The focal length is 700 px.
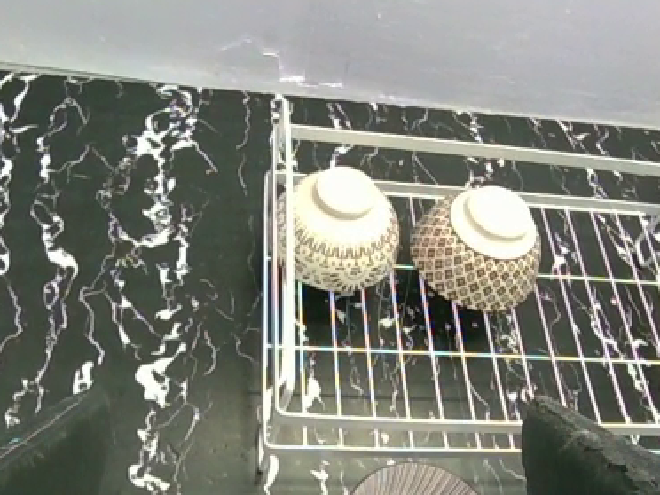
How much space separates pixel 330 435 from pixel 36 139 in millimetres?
393

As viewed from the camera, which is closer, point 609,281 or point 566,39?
point 609,281

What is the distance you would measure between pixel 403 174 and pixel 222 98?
0.673 ft

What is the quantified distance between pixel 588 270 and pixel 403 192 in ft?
0.672

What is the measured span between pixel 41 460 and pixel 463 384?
507 millimetres

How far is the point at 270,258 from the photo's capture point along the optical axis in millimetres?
610

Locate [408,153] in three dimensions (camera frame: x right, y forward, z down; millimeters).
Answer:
(83, 750, -98)

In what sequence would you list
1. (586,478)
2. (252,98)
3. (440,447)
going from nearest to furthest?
1. (586,478)
2. (440,447)
3. (252,98)

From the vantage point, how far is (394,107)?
793 millimetres

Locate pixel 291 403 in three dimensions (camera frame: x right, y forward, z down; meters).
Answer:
(-0.030, 0.543, 0.124)

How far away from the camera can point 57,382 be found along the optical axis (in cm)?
51.5

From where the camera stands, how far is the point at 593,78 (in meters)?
0.809

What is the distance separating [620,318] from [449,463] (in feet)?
0.804

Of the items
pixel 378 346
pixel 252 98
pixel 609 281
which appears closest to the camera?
pixel 378 346

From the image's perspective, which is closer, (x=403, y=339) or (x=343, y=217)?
(x=343, y=217)

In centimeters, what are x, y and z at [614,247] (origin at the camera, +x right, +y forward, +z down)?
(29.3, 72.0, 0.1)

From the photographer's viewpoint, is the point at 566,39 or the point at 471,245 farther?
the point at 566,39

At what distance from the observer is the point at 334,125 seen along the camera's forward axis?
0.758m

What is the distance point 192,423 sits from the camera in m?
0.516

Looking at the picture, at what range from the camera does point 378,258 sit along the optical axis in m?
0.562

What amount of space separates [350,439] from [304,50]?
1.376ft

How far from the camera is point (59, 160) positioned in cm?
65.0

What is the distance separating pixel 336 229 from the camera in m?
0.546
